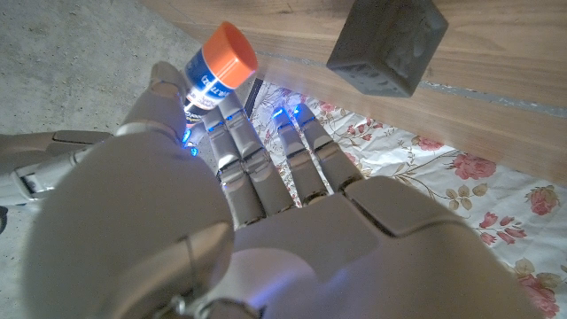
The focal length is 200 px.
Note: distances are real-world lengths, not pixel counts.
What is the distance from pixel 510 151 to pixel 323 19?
1.080 ft

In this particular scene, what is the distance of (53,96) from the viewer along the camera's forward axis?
548 millimetres

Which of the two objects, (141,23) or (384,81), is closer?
(384,81)

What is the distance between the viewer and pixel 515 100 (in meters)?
0.188

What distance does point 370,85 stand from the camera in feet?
0.561

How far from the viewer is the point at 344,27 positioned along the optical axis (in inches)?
6.71

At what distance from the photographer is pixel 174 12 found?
503 millimetres

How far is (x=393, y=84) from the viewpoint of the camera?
0.149 metres

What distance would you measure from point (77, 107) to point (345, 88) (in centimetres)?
75.5

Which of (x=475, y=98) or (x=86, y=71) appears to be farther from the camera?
(x=86, y=71)

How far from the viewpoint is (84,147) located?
0.211 m

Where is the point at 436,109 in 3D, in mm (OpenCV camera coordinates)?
(228, -73, 287)

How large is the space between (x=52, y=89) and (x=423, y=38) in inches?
32.69

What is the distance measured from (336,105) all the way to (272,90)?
32.2 centimetres

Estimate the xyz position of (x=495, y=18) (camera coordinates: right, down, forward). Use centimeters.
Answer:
(13.8, -8.5, 12.6)

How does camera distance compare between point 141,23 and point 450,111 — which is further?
point 141,23

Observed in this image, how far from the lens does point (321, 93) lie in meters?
0.543

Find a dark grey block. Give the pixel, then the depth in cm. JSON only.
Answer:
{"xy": [387, 46], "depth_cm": 13.6}
